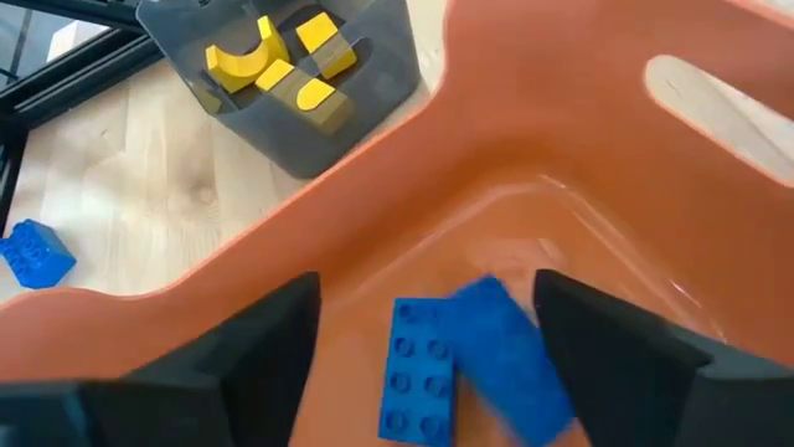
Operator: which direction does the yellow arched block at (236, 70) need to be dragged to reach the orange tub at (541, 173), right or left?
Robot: Right.
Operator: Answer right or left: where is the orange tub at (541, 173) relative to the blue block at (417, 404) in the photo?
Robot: Right.
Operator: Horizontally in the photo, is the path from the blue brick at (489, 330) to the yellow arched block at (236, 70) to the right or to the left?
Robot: Left.
